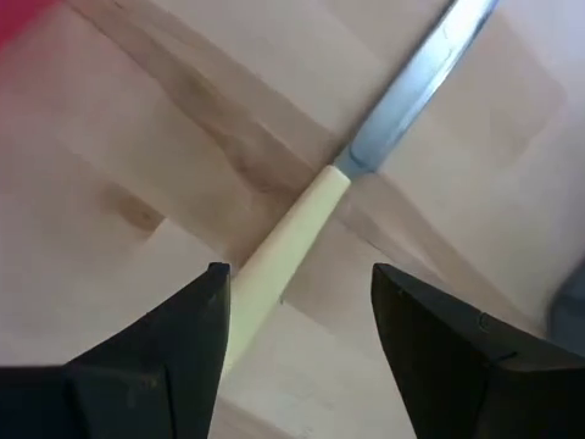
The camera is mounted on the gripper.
Prompt: How far off is the yellow-handled knife located at (288, 244) from whoever took this picture, in cm?
Response: 14.1

Prompt: Of point (205, 229) and point (517, 150), which has the smaller depth?
Response: point (205, 229)

Prompt: So which is further, point (530, 293) or point (128, 211)?
Response: point (530, 293)

Prompt: In this picture, how far from the camera is point (482, 188), in cm?
Response: 16.5

Prompt: Find the distance between point (330, 355) and the camera. I need it in cm.
Response: 16.3

Prompt: Check: point (363, 270) nearer than 20 centimetres to camera? Return a boolean.
Response: true

Prompt: What is the distance between the yellow-handled knife located at (288, 244) and point (530, 293), measured point to point, in cm?
Response: 11.7

Prompt: Point (363, 270) to point (482, 188), how far, in cm?
Response: 5.9

